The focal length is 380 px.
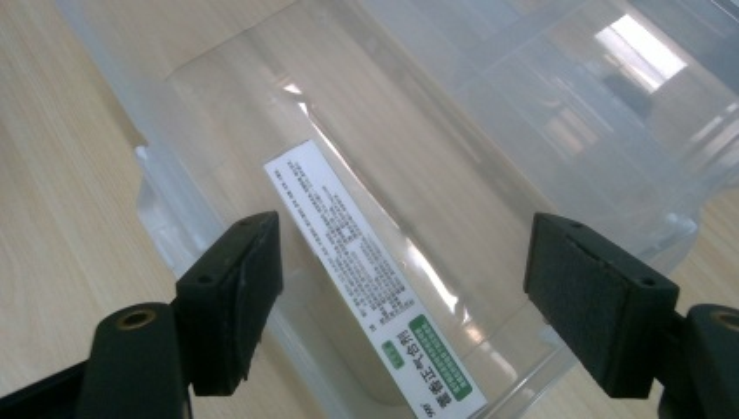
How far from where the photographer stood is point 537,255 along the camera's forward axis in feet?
0.332

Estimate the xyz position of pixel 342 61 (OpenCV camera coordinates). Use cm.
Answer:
(-2.1, -12.1, 30.9)

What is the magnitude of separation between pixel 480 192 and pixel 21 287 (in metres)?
0.324

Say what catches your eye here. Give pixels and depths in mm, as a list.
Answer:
- box (375,281): 163 mm

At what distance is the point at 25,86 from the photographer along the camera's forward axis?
300 mm

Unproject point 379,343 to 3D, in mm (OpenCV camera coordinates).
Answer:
(5, 55, 156)

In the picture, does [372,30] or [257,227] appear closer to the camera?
[257,227]

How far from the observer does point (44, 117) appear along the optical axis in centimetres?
29.2

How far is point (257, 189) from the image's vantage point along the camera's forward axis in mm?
277

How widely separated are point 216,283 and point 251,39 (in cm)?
30.1

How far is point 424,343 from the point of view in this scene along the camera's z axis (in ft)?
0.514

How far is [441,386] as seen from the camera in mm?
152

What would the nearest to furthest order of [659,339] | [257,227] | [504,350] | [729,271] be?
[659,339] → [257,227] → [504,350] → [729,271]

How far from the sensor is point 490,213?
27.4 cm

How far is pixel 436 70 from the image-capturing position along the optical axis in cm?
30.8

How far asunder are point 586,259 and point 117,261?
284 millimetres

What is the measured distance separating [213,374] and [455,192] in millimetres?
232

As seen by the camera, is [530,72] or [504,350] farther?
[530,72]
